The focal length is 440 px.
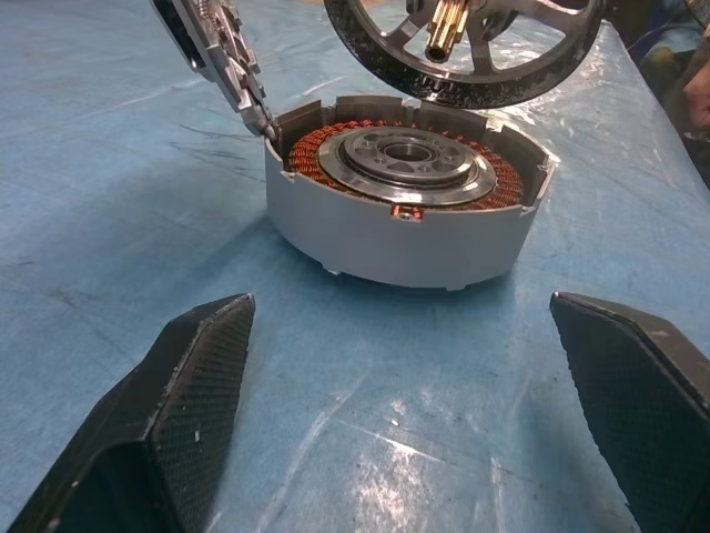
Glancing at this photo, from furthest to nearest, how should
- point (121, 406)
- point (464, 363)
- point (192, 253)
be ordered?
point (192, 253)
point (464, 363)
point (121, 406)

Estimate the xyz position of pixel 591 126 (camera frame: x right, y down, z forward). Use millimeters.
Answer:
(156, -95, 288)

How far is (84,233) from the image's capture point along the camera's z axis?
143mm

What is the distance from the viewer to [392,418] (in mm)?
102

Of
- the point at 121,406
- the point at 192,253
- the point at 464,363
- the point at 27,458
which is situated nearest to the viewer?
the point at 121,406

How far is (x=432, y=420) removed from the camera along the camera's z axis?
102 mm

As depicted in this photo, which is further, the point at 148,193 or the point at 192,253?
the point at 148,193

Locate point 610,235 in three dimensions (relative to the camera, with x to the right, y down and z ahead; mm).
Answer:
(103, -13, 177)

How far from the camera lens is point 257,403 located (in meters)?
0.101

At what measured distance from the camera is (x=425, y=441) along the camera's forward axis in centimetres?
9.8

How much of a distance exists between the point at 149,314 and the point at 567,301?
0.347 feet

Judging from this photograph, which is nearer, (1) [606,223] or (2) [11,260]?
(2) [11,260]

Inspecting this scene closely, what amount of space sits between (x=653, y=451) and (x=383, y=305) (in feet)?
0.248

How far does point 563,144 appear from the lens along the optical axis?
0.253m

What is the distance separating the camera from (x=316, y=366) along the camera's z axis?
111mm

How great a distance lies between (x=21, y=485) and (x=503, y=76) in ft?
0.554

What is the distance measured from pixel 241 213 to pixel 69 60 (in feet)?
0.776

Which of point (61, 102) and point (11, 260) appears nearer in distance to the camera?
point (11, 260)

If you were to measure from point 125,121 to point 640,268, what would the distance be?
0.789 ft

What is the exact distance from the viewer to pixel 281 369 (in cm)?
10.9

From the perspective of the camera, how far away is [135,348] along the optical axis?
4.30 inches

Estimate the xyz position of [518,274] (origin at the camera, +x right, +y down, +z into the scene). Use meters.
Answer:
(0.055, 0.002, 0.150)

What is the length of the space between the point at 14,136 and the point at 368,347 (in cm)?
19.2
